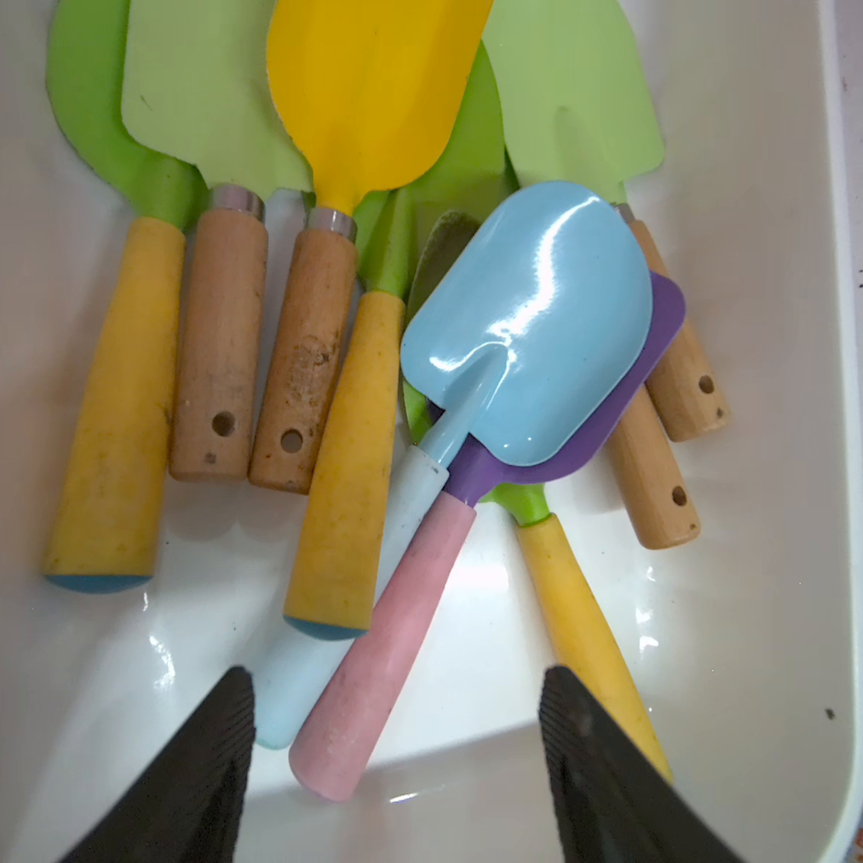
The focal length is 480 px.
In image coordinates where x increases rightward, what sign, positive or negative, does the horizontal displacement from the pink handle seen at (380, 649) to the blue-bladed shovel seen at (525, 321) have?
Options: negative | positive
positive
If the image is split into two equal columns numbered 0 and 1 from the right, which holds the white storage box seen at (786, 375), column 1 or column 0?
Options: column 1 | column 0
column 0
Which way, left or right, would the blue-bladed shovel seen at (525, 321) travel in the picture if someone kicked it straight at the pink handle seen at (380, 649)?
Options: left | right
left
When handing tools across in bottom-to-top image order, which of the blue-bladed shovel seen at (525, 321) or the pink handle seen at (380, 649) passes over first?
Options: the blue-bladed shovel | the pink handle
the pink handle
